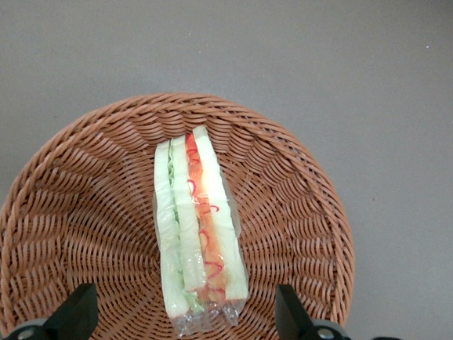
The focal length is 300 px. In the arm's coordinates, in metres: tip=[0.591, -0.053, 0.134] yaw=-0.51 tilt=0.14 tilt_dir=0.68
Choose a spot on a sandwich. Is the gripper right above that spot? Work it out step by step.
Sandwich: at (197, 232)
Spot straight below the gripper: (189, 285)
Gap right in the picture: about 0.005 m
Gap up in the picture: about 0.026 m
Picture right, in the arm's axes = (cos(yaw), sin(yaw)) = (cos(-0.51), sin(-0.51)) = (0.873, -0.488)
Picture up, in the arm's axes = (-sin(yaw), cos(yaw)) = (0.488, 0.873)
Move = gap right * picture right + gap up * picture up = 0.005 * (0.873, -0.488) + 0.026 * (0.488, 0.873) = (0.017, 0.020) m
Goal = tip + move = (0.591, -0.053) + (0.017, 0.020) = (0.608, -0.033) m
Length of the move = sqrt(0.017^2 + 0.020^2) = 0.026 m
Lined up (within 0.02 m)? 0.026 >= 0.02, so no
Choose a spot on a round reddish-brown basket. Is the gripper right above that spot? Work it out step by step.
Round reddish-brown basket: at (52, 235)
Spot straight below the gripper: (189, 285)
Gap right in the picture: about -0.124 m
Gap up in the picture: about 0.011 m
Picture right, in the arm's axes = (cos(yaw), sin(yaw)) = (cos(-0.51), sin(-0.51)) = (0.873, -0.488)
Picture up, in the arm's axes = (-sin(yaw), cos(yaw)) = (0.488, 0.873)
Move = gap right * picture right + gap up * picture up = -0.124 * (0.873, -0.488) + 0.011 * (0.488, 0.873) = (-0.103, 0.070) m
Goal = tip + move = (0.591, -0.053) + (-0.103, 0.070) = (0.488, 0.017) m
Length of the move = sqrt((-0.103)^2 + 0.070^2) = 0.125 m
Lined up (within 0.02 m)? 0.125 >= 0.02, so no
